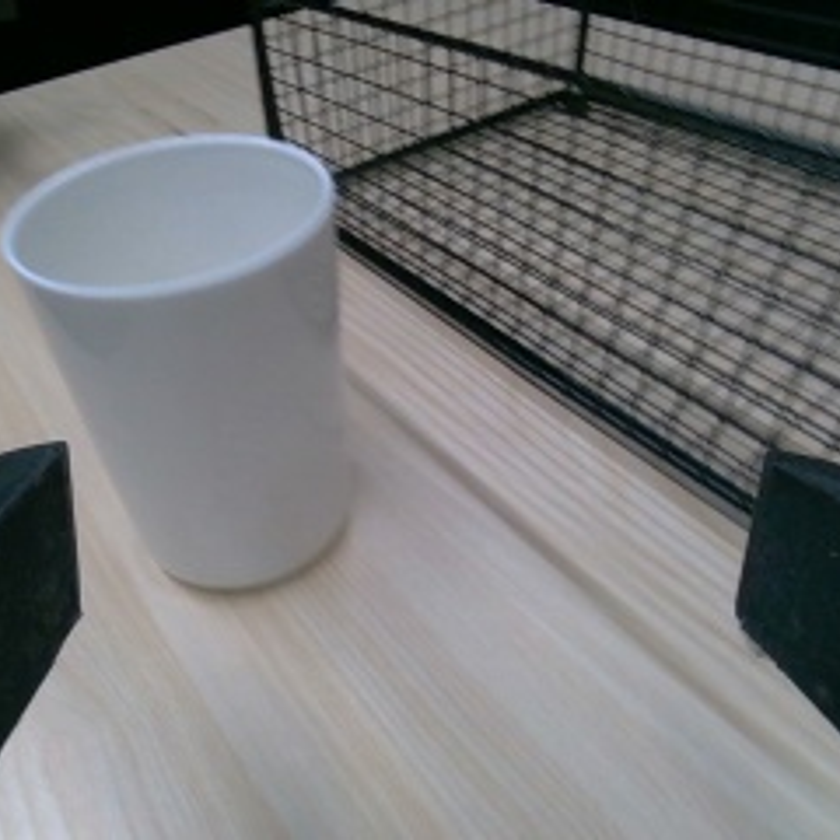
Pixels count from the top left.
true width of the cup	63 mm
